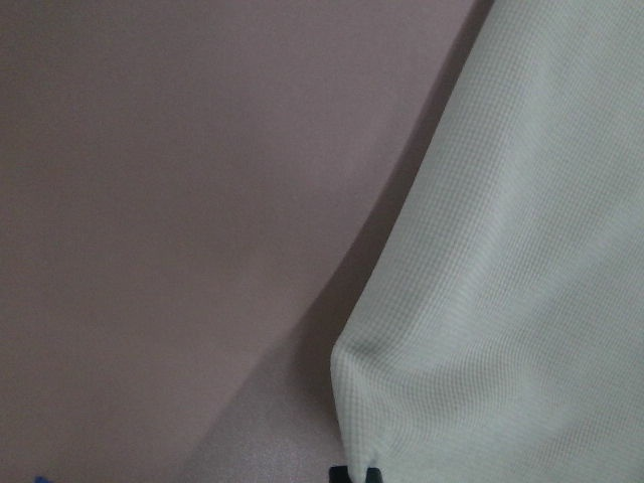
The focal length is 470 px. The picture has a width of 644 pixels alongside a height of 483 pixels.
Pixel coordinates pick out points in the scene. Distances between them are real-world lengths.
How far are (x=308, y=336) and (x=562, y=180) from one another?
0.437ft

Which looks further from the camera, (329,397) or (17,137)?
(329,397)

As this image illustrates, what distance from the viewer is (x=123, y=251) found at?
185 mm

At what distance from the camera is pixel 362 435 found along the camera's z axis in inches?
6.38

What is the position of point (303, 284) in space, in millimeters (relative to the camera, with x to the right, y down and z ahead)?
(-8, 17, 199)

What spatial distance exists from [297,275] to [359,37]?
0.10 m

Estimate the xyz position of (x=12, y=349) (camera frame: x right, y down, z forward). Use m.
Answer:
(-0.120, 0.041, 0.180)

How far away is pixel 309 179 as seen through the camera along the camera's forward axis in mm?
196

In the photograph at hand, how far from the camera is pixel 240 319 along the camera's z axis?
0.640ft

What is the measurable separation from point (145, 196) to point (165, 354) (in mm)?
64

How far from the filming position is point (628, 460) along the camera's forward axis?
0.753 ft

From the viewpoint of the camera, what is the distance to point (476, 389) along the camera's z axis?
0.649ft

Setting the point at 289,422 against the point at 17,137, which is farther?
the point at 289,422

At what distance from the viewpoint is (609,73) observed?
0.698ft

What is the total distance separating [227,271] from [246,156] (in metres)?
0.05

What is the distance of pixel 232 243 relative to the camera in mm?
192

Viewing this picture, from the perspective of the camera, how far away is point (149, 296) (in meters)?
0.19

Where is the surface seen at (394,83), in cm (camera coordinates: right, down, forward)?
(3.1, -6.9, 19.9)

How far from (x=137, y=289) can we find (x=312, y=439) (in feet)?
0.32

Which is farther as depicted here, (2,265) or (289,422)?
(289,422)

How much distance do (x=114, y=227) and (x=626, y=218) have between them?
22.7 cm
